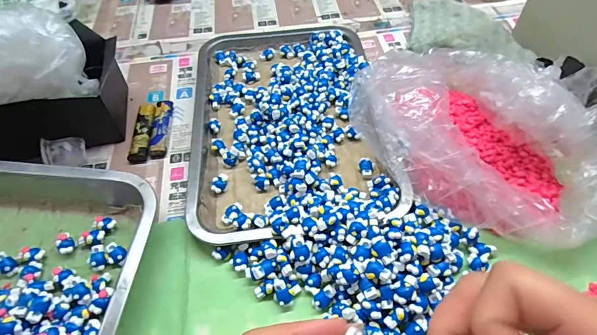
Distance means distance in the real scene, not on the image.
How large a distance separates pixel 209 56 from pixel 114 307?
1.092 ft

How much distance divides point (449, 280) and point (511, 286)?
0.176 meters

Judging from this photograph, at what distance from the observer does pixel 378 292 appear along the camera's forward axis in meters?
0.284

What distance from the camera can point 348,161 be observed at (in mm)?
399

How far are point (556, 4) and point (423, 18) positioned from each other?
16.0cm

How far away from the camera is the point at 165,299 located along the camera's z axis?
1.041 feet

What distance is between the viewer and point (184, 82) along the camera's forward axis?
49.0 centimetres

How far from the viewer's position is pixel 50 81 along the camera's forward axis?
0.351 meters

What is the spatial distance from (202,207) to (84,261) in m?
0.113

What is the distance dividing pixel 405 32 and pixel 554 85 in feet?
0.817

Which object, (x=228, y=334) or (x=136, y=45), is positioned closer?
(x=228, y=334)

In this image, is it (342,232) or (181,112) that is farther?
(181,112)

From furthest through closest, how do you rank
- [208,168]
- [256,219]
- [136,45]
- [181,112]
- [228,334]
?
[136,45] → [181,112] → [208,168] → [256,219] → [228,334]

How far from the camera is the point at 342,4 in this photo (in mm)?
592

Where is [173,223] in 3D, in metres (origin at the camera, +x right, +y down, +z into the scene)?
(-0.120, 0.053, 0.359)

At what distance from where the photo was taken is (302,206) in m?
0.337

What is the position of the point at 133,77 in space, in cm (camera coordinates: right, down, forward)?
(-21.9, -11.9, 49.6)

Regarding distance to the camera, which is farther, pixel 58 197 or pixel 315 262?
pixel 58 197

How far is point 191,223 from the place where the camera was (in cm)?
33.4

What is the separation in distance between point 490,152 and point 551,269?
4.60 inches

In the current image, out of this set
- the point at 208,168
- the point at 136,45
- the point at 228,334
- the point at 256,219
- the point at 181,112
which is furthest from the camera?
the point at 136,45

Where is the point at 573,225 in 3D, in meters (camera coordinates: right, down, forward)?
(0.223, 0.047, 0.303)

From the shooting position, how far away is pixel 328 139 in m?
0.406
